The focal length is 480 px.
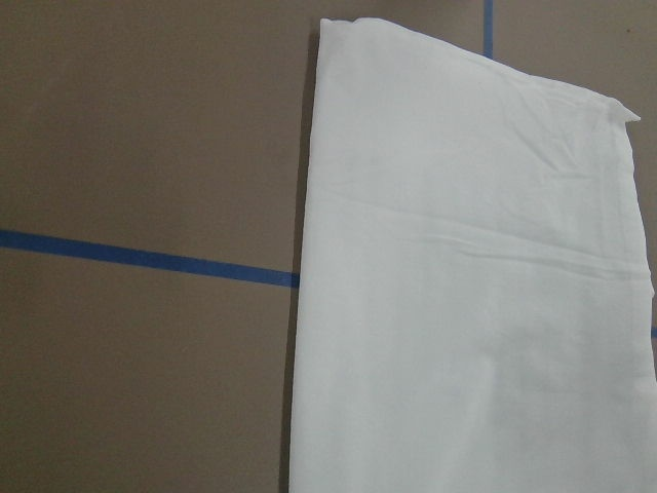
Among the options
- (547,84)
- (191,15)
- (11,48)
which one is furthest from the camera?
(547,84)

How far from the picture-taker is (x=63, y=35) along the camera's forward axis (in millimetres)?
295

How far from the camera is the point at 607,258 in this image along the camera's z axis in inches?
16.92

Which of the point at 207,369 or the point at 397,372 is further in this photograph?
the point at 397,372

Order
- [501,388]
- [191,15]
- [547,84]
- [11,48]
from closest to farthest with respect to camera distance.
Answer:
1. [11,48]
2. [191,15]
3. [501,388]
4. [547,84]

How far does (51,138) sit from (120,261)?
0.274 ft

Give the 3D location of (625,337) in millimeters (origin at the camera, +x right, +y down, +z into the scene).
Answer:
(262, 78, 420)

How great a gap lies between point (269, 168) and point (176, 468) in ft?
0.641

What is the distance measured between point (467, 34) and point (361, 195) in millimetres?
193

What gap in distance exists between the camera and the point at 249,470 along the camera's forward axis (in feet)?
0.945

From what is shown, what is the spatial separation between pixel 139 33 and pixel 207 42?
4.4 cm

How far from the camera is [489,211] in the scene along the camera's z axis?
38.9cm

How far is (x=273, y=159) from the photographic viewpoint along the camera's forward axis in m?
0.331

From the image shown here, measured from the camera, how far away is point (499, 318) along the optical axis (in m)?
0.373

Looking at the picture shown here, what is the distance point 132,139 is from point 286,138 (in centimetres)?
10.1

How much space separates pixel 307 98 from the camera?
350 mm

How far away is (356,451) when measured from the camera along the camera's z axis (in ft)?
1.025

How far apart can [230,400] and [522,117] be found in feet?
1.101

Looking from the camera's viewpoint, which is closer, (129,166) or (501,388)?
(129,166)

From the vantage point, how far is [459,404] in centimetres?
34.6

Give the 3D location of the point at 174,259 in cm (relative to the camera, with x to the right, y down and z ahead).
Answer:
(-9.6, 0.6, 29.5)

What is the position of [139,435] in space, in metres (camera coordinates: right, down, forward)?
(-0.108, 0.106, 0.270)

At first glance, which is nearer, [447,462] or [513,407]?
[447,462]
